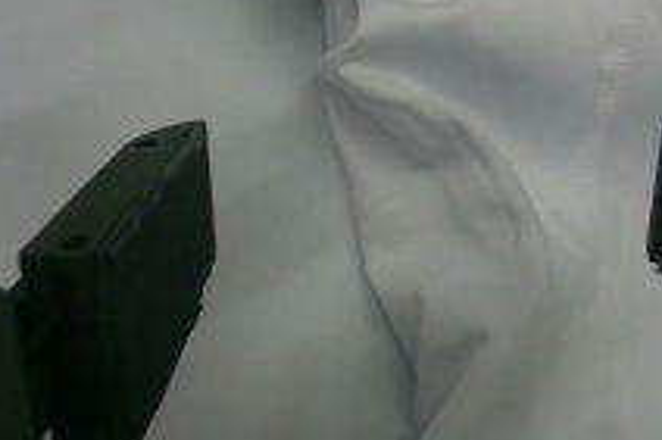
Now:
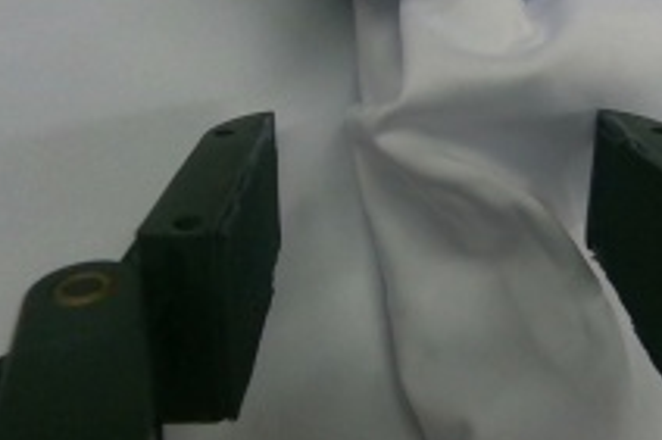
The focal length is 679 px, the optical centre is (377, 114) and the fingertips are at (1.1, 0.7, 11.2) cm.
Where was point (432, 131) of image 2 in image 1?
[383, 65]
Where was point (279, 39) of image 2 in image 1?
[258, 14]
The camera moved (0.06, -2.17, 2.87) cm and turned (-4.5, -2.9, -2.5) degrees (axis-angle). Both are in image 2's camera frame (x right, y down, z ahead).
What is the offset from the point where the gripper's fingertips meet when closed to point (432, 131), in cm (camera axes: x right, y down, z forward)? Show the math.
Same point in image 1: (383, 65)
Lens distortion: small
With the camera's turn undone = (383, 65) rotated by (4.5, 2.9, 2.5) degrees = (421, 12)
Disparity in y = 12 − 131 = -119 px
Pixels from centre = 12 − 114 = -102 px
Depth = (focal length × move down − pixels from centre × move ahead) / disparity = (679 × (-2.17) − (-102) × 2.87) / (-119) = (-1473.43 − (-292.74)) / (-119) = -1180.69 / (-119) = 9.9 cm
Right of the camera = (x − centre x) × depth / focal length = (432 − 377) × 9.9 / 679 = 0.8 cm
Down from the camera = (y − centre y) × depth / focal length = (131 − 114) × 9.9 / 679 = 0.2 cm
Offset = (right, down, depth) − fingertips = (0.8, 0.2, 9.9) − (1.1, 0.7, 11.2) = (-0.3, -0.5, -1.3) cm
Between the fingers? yes
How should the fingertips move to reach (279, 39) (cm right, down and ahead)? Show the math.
Same point in image 1: (258, 14)
Lens distortion: small
With the camera's turn undone = (258, 14) rotated by (4.5, 2.9, 2.5) degrees = (297, -45)
Disparity in y = -45 − 39 = -84 px
Pixels from centre = -45 − 114 = -159 px
Depth = (focal length × move down − pixels from centre × move ahead) / disparity = (679 × (-2.17) − (-159) × 2.87) / (-84) = (-1473.43 − (-456.33)) / (-84) = -1017.1 / (-84) = 12.1 cm
Right of the camera = (x − centre x) × depth / focal length = (279 − 377) × 12.1 / 679 = -1.7 cm
Down from the camera = (y − centre y) × depth / focal length = (39 − 114) × 12.1 / 679 = -1.3 cm
Offset = (right, down, depth) − fingertips = (-1.7, -1.3, 12.1) − (1.1, 0.7, 11.2) = (-2.8, -2.0, 0.9) cm
Between the fingers? maybe
